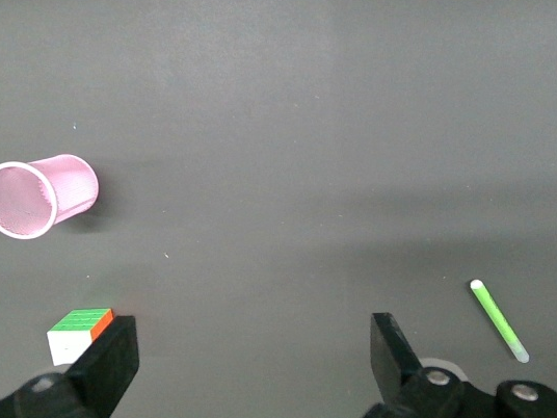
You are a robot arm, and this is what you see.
What is the lateral distance, with direction, from the gripper tips to the pink cup located at (36, 197)? [inches] Reply in plain English.
Approximately 11.5 in left.

do i go right to grab the colour cube located at (81, 333)?
No.

wrist camera: gripper needs up or down to point at the pink cup located at (36, 197)? Reply in plain English.
It's up.

How far forward of the tool tip is the colour cube located at (81, 333), along the tool axis? [inches] Reply in plain English.
13.3 in or so.

